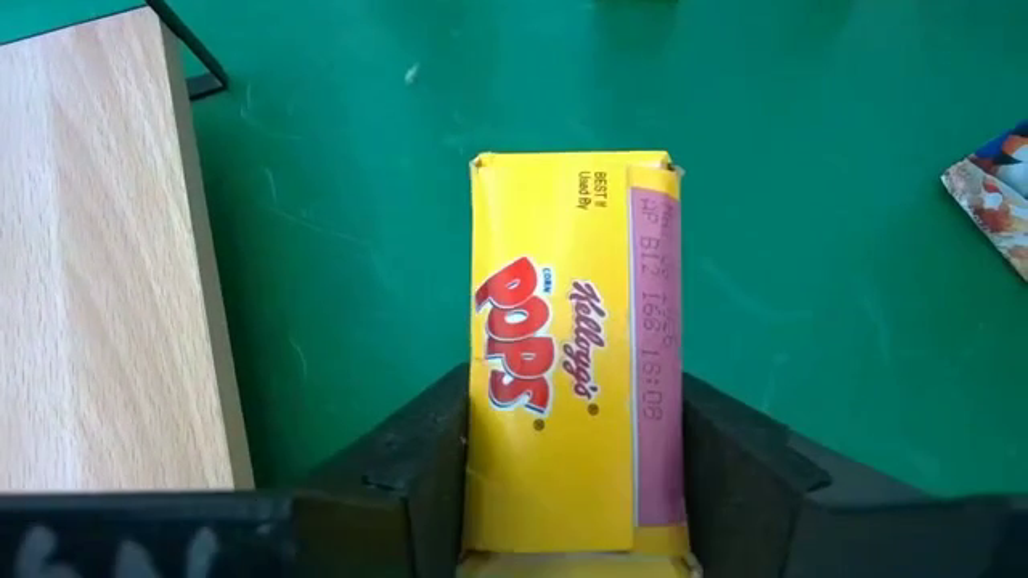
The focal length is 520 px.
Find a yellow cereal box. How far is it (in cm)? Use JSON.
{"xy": [575, 243], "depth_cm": 8.5}
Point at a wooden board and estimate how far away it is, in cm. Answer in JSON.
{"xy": [119, 395], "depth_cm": 16.5}
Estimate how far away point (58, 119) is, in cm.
19.2
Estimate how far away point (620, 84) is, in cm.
23.8
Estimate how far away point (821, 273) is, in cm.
21.4
